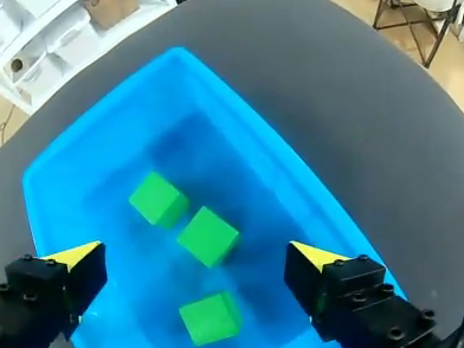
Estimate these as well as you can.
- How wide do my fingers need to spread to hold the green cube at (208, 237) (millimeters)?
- Edge to edge, the green cube at (208, 237) spans 30 mm.
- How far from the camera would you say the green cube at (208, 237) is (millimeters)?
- From the viewpoint of this photo, the green cube at (208, 237) is 152 mm away.
